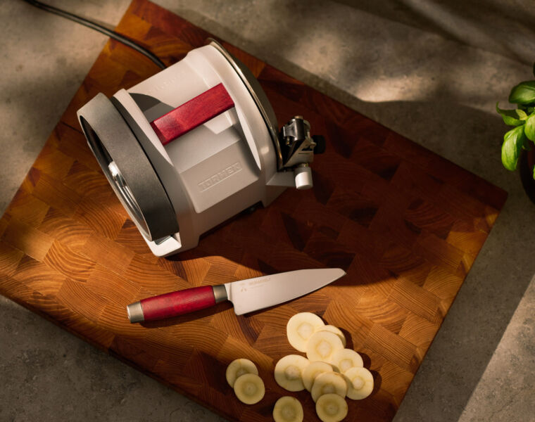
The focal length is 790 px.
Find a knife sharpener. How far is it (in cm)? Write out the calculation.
Location: (196, 148)
Opposite edges: (94, 154), (322, 139)
Size in pixels = sqrt((322 - 94)^2 + (154 - 139)^2) = 228 px
Actual size ≈ 25.6 cm
Depth = focal length * actual size / size in pixels = 790 * 25.6 / 228 = 88.7 cm
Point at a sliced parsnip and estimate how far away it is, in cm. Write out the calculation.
Location: (302, 329)
Opposite edges: (291, 344), (314, 314)
Size in pixels = sqrt((314 - 291)^2 + (344 - 314)^2) = 38 px
Actual size ≈ 4.8 cm
Depth = focal length * actual size / size in pixels = 790 * 4.8 / 38 = 99.8 cm
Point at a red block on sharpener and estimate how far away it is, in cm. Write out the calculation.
Location: (192, 114)
Opposite edges: (156, 133), (228, 93)
Size in pixels = sqrt((228 - 156)^2 + (133 - 93)^2) = 82 px
Actual size ≈ 9.1 cm
Depth = focal length * actual size / size in pixels = 790 * 9.1 / 82 = 87.7 cm
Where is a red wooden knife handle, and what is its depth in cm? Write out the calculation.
Location: (172, 304)
Opposite edges: (128, 314), (213, 295)
Size in pixels = sqrt((213 - 128)^2 + (314 - 295)^2) = 87 px
Actual size ≈ 10.7 cm
Depth = focal length * actual size / size in pixels = 790 * 10.7 / 87 = 97.2 cm
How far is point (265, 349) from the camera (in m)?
0.991
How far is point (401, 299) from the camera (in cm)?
101.0
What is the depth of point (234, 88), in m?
0.881
